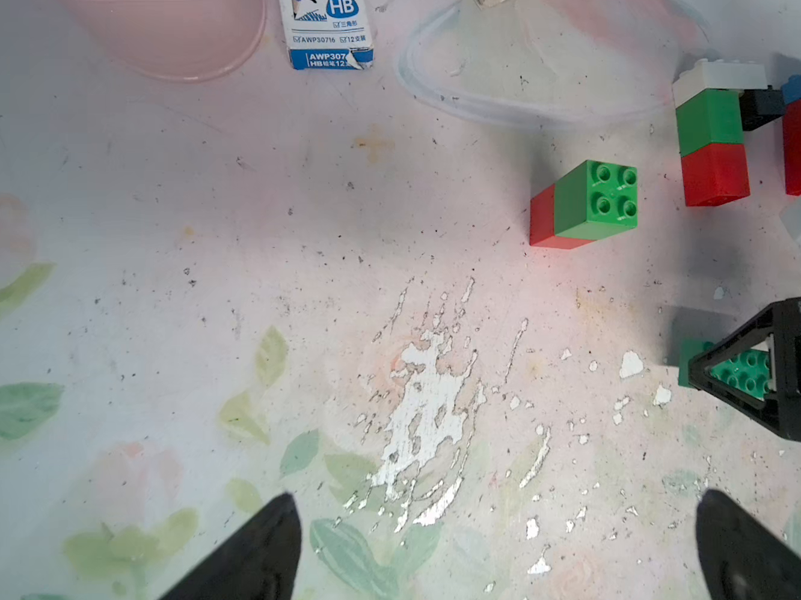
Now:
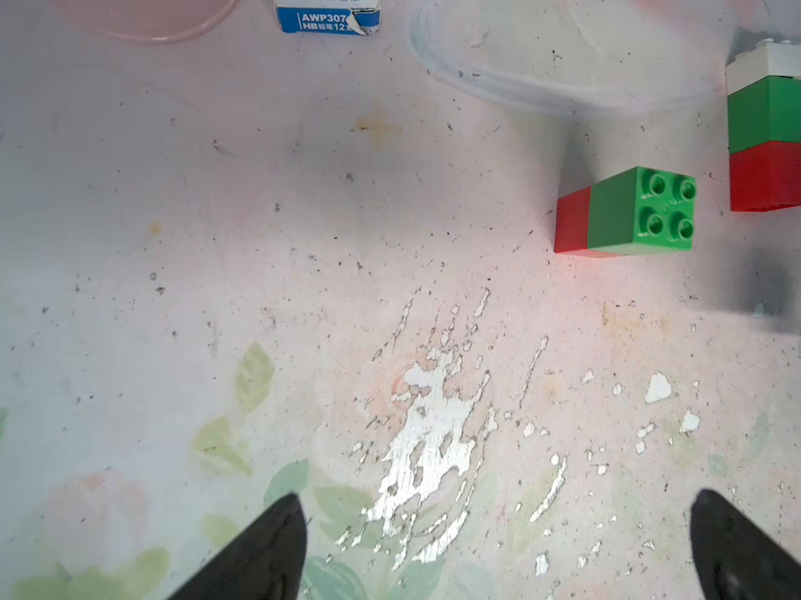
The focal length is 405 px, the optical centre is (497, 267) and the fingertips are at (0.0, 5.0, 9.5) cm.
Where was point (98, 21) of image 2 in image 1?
[147, 66]
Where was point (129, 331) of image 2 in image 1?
[166, 318]
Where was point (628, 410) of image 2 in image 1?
[604, 384]
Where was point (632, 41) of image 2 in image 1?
[588, 66]
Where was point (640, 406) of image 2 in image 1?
[615, 381]
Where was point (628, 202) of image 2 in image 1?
[581, 190]
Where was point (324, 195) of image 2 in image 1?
[329, 201]
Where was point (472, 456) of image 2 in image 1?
[465, 426]
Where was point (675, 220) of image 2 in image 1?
[621, 202]
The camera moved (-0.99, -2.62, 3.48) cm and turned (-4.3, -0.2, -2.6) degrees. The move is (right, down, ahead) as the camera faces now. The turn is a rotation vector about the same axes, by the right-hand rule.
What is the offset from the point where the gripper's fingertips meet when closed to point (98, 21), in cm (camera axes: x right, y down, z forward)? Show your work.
Same point in image 1: (147, 66)
Lens distortion: small
Corrected for the turn = (147, 66) rotated by (4.3, 0.2, 2.6) degrees = (145, 11)
Disparity in x = 145 - 98 = 47 px
Pixels from centre = 145 - 497 = -352 px
Depth = (focal length × move right - pixels from centre × move ahead) / disparity = (405 × (-0.99) - (-352) × 3.48) / 47 = (-400.95 - (-1224.96)) / 47 = 824.01 / 47 = 17.5 cm
Right of the camera ≈ -17.2 cm
Down from the camera ≈ -10.1 cm
Offset = (right, down, depth) - fingertips = (-17.2, -10.1, 17.5) - (0.0, 5.0, 9.5) = (-17.2, -15.1, 8.0) cm
Between the fingers? no
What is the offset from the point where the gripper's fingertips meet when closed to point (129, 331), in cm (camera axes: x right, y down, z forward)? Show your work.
Same point in image 1: (166, 318)
Lens distortion: small
Corrected for the turn = (166, 318) rotated by (4.3, 0.2, 2.6) degrees = (169, 272)
Disparity in y = 272 - 331 = -59 px
Pixels from centre = 272 - 267 = 5 px
Depth = (focal length × move down - pixels from centre × move ahead) / disparity = (405 × (-2.62) - 5 × 3.48) / (-59) = (-1061.1 - 17.4) / (-59) = -1078.5 / (-59) = 18.3 cm
Right of the camera ≈ -16.6 cm
Down from the camera ≈ 2.6 cm
Offset = (right, down, depth) - fingertips = (-16.6, 2.6, 18.3) - (0.0, 5.0, 9.5) = (-16.6, -2.4, 8.8) cm
Between the fingers? no
